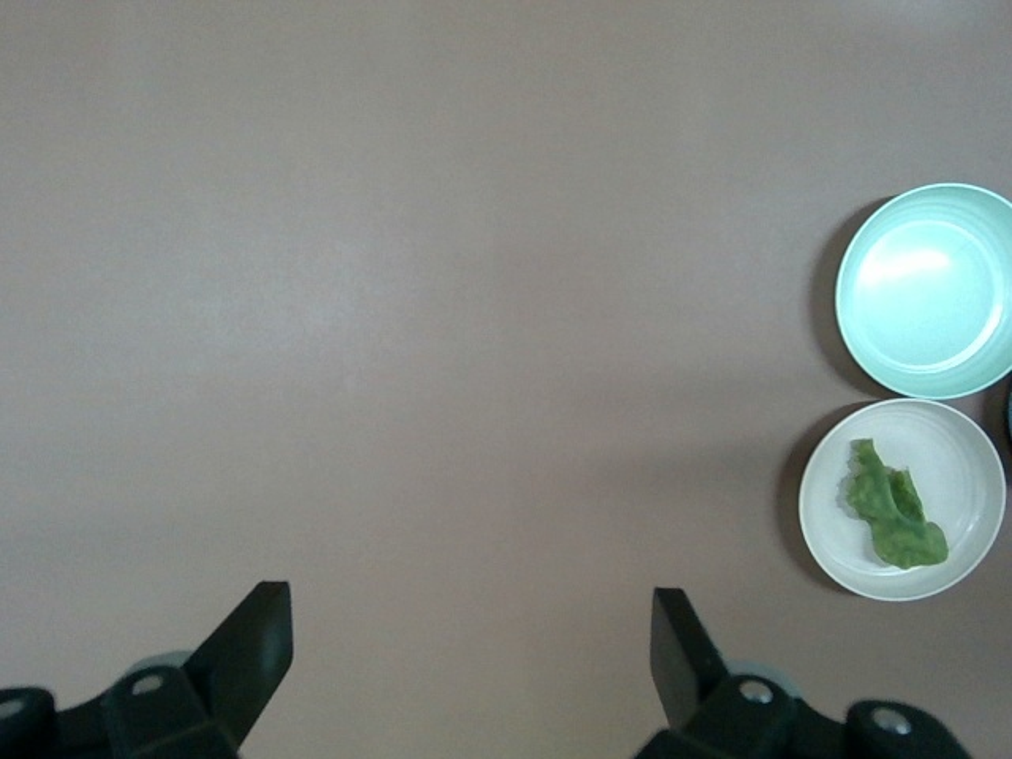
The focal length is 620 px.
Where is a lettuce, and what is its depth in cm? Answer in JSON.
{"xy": [894, 506], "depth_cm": 56.3}
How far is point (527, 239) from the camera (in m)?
0.57
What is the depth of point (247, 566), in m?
0.60
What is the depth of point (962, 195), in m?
0.56
